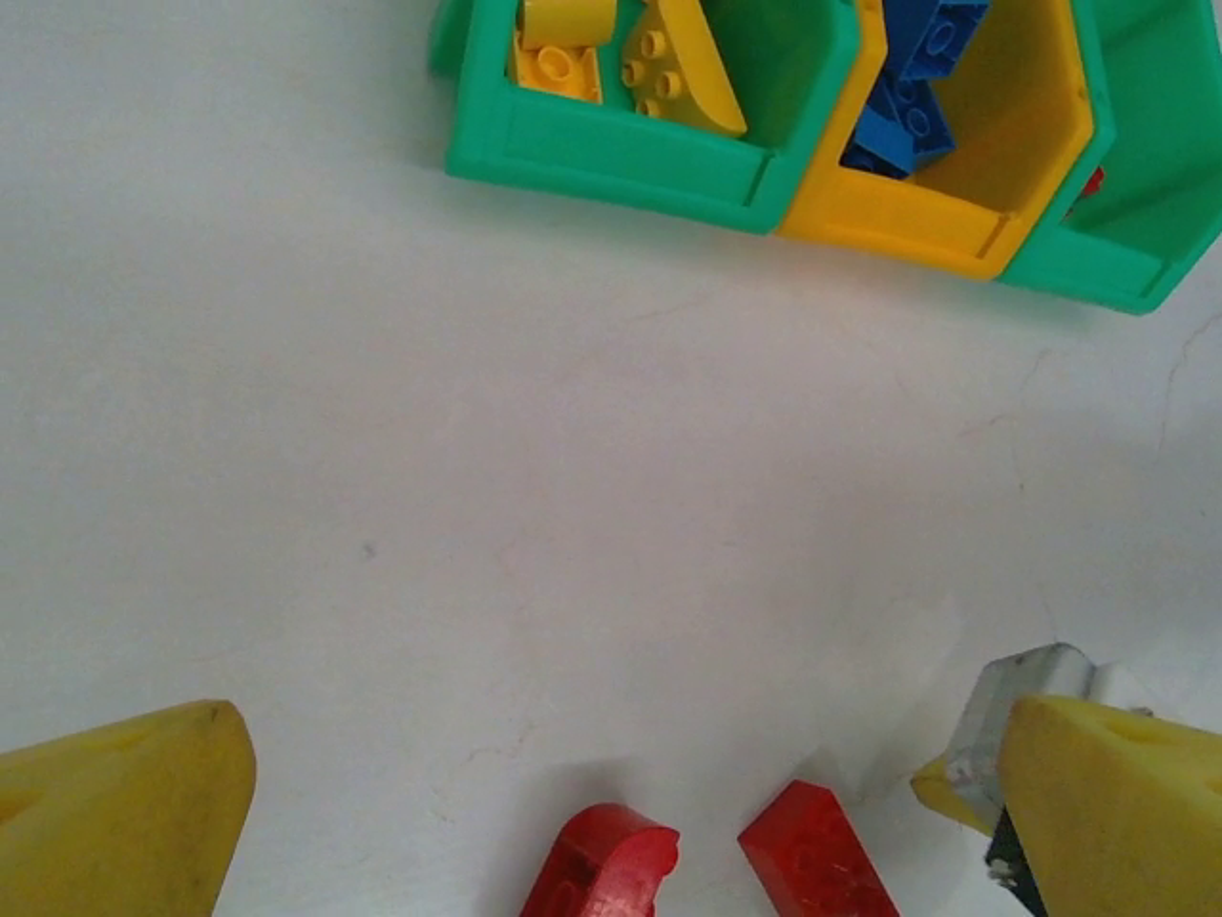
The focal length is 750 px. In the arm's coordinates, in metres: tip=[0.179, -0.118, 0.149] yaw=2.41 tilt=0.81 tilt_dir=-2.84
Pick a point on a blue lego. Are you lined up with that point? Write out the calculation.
Blue lego: at (927, 29)
Going straight down, the gripper lands at: (395, 676)
Offset right in the image ≈ 0.183 m
Offset up in the image ≈ 0.244 m
Image right, in the arm's axes = (cos(yaw), sin(yaw)) = (cos(2.41), sin(2.41)) = (-0.744, 0.668)
Image up, in the arm's axes = (-sin(yaw), cos(yaw)) = (-0.668, -0.744)
Move = offset right × image right + offset up × image up = 0.183 × (-0.744, 0.668) + 0.244 × (-0.668, -0.744) = (-0.299, -0.059) m
Goal = tip + move = (0.179, -0.118) + (-0.299, -0.059) = (-0.120, -0.177) m
Distance to move = √((-0.299)² + (-0.059)²) = 0.305 m
Lined up (within 0.02 m)? 0.305 ≥ 0.02, so no
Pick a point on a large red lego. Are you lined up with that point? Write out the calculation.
Large red lego: at (804, 851)
Going straight down, the gripper lands at: (395, 676)
Offset right in the image ≈ 0.129 m
Offset up in the image ≈ -0.060 m
Image right, in the arm's axes = (cos(yaw), sin(yaw)) = (cos(2.41), sin(2.41)) = (-0.744, 0.668)
Image up, in the arm's axes = (-sin(yaw), cos(yaw)) = (-0.668, -0.744)
Move = offset right × image right + offset up × image up = 0.129 × (-0.744, 0.668) + (-0.060) × (-0.668, -0.744) = (-0.056, 0.131) m
Goal = tip + move = (0.179, -0.118) + (-0.056, 0.131) = (0.123, 0.013) m
Distance to move = √((-0.056)² + 0.131²) = 0.142 m
Lined up (within 0.02 m)? 0.142 ≥ 0.02, so no
